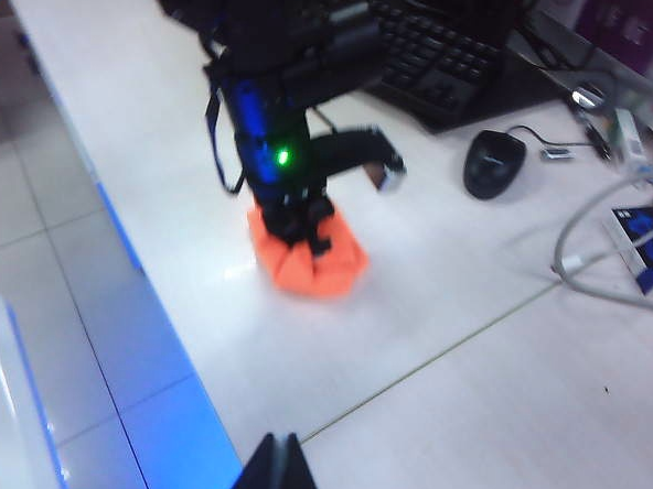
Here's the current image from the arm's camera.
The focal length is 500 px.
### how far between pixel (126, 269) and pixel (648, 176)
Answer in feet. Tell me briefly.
~4.1 feet

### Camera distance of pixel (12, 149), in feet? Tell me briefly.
Roughly 5.4 feet.

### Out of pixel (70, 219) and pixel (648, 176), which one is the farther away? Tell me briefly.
Pixel (70, 219) is the farther one.

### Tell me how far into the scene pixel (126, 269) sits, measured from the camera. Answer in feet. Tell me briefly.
4.6 feet or so.

